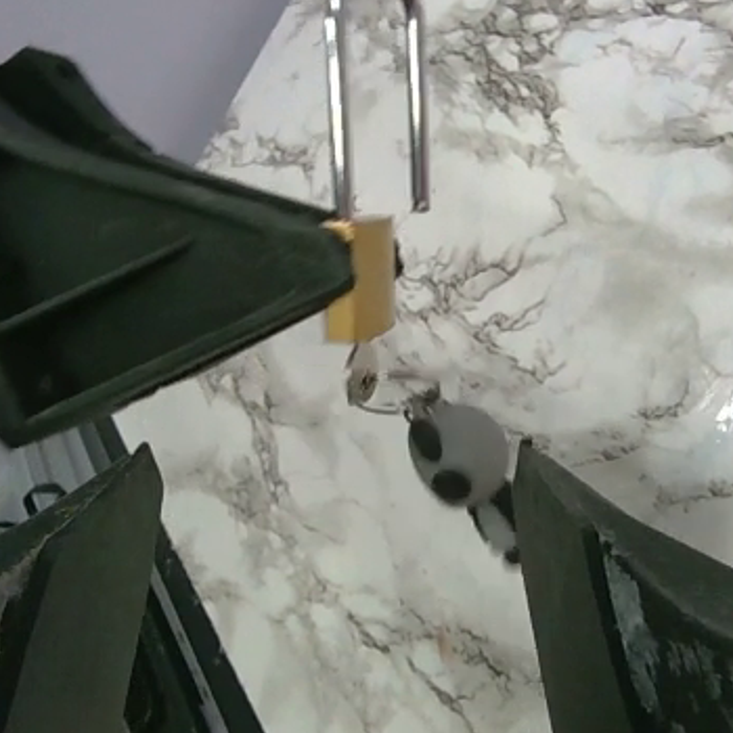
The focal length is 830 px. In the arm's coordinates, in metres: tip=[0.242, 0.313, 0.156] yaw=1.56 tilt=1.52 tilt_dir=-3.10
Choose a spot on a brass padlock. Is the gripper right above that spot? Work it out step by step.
Brass padlock: pixel (359, 317)
Spot straight below the gripper: (706, 644)
Offset right in the picture ~ 0.000 m
Offset up in the picture ~ 0.041 m
Picture right, in the arm's axes = (cos(yaw), sin(yaw)) = (cos(1.56), sin(1.56)) = (0.011, 1.000)
Picture up, in the arm's axes = (-sin(yaw), cos(yaw)) = (-1.000, 0.011)
Move = offset right * picture right + offset up * picture up = 0.000 * (0.011, 1.000) + 0.041 * (-1.000, 0.011) = (-0.041, 0.000) m
Goal = tip + move = (0.242, 0.313) + (-0.041, 0.000) = (0.201, 0.313) m
Distance to move = sqrt((-0.041)**2 + 0.000**2) = 0.041 m
Lined up (within 0.02 m)? 0.041 >= 0.02, so no
